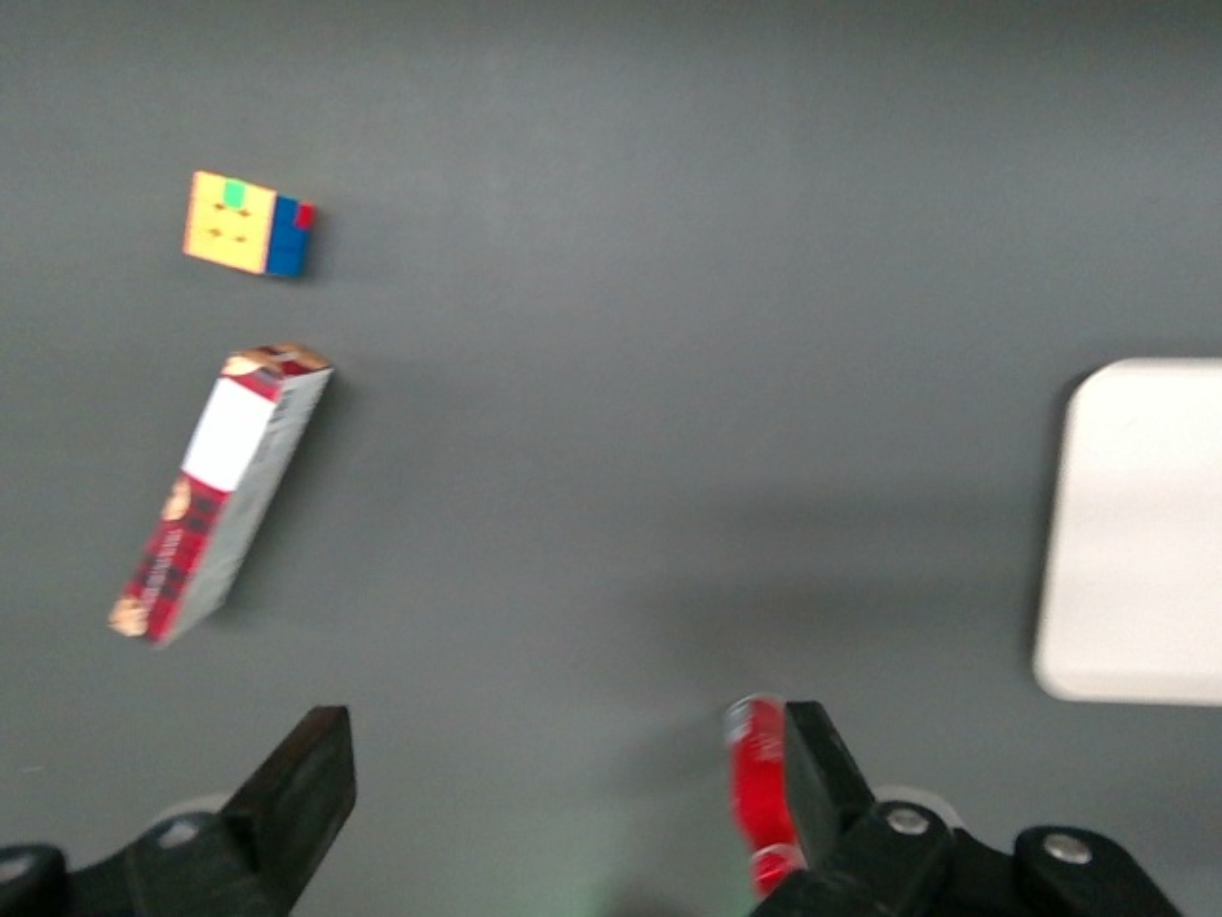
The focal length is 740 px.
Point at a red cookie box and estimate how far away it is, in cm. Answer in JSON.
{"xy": [220, 491], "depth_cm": 51.7}
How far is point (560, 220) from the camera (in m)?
0.542
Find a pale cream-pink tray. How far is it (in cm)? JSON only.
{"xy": [1144, 535], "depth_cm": 56.1}
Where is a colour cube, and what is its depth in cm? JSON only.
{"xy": [249, 222], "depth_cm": 50.1}
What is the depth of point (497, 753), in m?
0.641
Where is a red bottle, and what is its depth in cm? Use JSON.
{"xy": [762, 801], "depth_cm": 48.3}
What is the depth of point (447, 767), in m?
0.647
